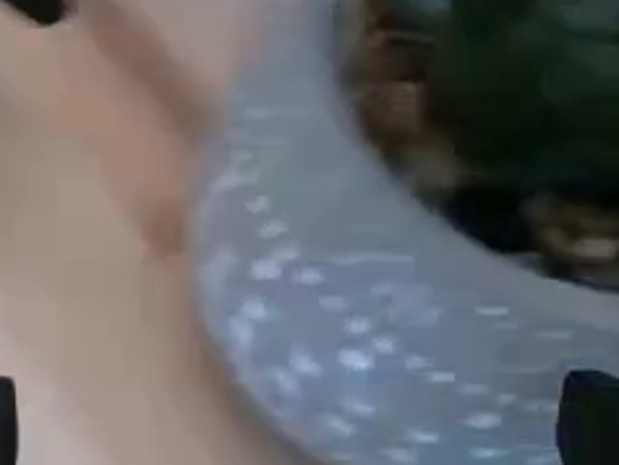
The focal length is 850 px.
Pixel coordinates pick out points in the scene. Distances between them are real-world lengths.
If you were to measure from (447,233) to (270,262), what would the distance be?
1.09 inches

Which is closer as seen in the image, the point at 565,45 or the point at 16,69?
the point at 565,45

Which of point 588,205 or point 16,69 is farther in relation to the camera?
point 16,69

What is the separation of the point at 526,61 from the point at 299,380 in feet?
0.19

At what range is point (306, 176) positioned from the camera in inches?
4.79

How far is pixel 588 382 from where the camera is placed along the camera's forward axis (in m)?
0.10

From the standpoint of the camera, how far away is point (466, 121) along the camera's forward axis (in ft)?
0.41

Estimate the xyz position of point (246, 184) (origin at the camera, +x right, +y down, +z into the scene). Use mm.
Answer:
(-10, -7, 131)

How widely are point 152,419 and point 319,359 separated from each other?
42 mm

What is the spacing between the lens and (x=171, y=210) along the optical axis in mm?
185

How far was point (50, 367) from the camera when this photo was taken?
151 millimetres

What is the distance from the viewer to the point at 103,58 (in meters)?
0.21

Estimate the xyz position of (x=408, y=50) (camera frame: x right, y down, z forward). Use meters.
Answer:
(0.015, -0.027, 0.131)

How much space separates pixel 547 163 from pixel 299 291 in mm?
40

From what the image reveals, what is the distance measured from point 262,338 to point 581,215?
0.165ft

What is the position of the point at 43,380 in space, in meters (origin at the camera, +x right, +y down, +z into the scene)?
(-0.049, 0.027, 0.149)

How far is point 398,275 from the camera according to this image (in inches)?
4.59

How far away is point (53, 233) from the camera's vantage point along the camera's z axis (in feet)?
0.56

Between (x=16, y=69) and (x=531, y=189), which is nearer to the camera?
(x=531, y=189)

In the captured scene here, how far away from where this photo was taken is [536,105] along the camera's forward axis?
0.397 feet

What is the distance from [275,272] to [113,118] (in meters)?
0.09
